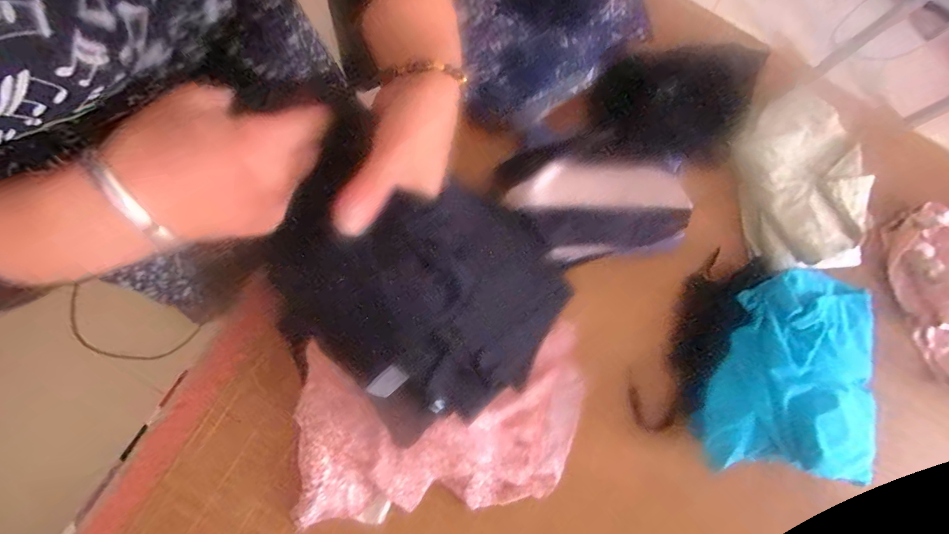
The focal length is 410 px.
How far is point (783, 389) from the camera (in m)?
0.531
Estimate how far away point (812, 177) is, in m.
0.631
